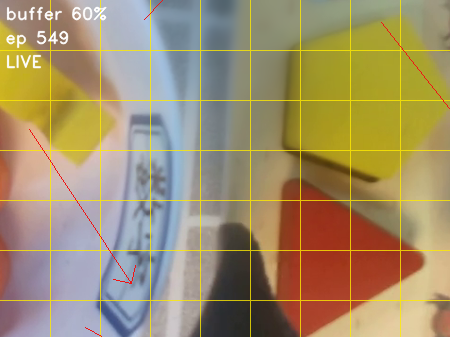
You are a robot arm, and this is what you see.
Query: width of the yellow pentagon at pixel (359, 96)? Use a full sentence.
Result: A grasp on the yellow pentagon at pixel (359, 96) requires a jaw opening of about 3.6 centimeters.
